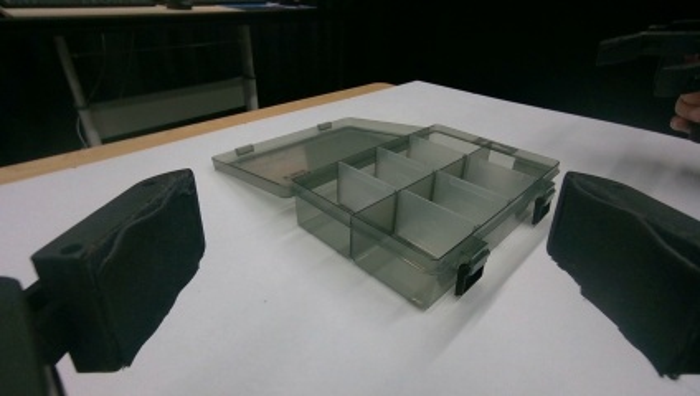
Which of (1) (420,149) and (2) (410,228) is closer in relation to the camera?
(2) (410,228)

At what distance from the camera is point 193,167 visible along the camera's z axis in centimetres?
37.5

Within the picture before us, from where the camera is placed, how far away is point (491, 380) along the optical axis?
0.588 feet

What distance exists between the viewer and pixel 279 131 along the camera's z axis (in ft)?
1.553

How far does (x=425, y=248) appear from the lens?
0.261m

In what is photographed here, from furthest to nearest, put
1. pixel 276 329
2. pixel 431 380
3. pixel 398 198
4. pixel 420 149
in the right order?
pixel 420 149 > pixel 398 198 > pixel 276 329 > pixel 431 380

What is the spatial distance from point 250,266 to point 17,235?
0.184 metres

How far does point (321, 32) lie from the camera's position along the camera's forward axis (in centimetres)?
264.5

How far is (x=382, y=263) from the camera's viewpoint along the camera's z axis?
230 millimetres

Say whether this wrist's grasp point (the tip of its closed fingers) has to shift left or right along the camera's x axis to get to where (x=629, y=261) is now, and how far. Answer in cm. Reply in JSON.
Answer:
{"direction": "right", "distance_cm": 5.0}

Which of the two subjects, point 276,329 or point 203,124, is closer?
point 276,329

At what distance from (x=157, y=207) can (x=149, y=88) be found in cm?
205.3

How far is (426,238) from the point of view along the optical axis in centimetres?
25.7

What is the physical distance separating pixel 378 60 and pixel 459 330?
4.981 feet

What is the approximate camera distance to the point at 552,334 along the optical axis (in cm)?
20.4

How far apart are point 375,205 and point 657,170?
1.202ft

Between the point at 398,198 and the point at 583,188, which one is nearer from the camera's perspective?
the point at 583,188

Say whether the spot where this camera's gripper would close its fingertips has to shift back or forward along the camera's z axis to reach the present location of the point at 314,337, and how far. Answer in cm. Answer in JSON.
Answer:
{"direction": "forward", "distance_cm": 9.1}

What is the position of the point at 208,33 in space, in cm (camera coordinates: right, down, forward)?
(-74.3, -86.5, 187.2)

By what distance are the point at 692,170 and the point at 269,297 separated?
1.588 feet

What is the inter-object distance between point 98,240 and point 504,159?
0.348 metres

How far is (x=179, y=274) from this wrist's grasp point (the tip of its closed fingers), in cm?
5.6

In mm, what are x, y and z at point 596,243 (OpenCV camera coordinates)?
(53, 10, 76)

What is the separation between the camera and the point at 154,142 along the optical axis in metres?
0.454

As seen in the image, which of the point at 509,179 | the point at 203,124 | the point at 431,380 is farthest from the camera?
the point at 203,124

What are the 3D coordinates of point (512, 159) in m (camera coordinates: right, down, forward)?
(0.155, -0.037, 0.341)

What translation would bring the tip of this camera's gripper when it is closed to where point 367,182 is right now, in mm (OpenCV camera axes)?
(9, -8, 174)
